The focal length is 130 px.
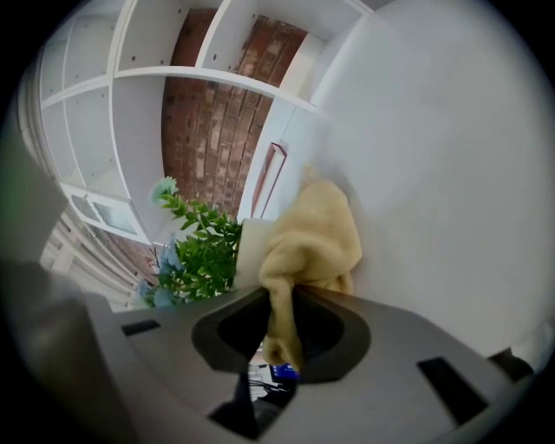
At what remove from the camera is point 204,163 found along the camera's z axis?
0.57m

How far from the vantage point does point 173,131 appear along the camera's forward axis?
0.43 metres

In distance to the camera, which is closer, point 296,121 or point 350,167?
point 350,167

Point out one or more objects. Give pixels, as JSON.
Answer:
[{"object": "yellow cloth", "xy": [316, 239]}, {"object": "pot", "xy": [251, 248]}]

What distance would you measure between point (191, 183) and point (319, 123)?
29.06 inches

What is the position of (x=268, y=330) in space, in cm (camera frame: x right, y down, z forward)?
(-1.1, 8.8, 8.8)

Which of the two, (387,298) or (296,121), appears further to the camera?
(296,121)

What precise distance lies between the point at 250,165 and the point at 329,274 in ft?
2.10

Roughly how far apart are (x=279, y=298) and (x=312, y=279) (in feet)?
0.10

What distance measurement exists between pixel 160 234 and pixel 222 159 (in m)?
0.52

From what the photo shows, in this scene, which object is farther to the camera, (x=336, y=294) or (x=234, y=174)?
(x=234, y=174)

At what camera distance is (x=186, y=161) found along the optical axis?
54.8cm

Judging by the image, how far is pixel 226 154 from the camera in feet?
1.83

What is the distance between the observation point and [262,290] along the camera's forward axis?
8.7cm

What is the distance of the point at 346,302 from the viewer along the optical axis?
62 millimetres

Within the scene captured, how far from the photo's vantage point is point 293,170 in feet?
0.87

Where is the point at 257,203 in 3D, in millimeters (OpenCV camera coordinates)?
(-83, -61, 422)

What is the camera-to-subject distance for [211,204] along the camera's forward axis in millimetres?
769
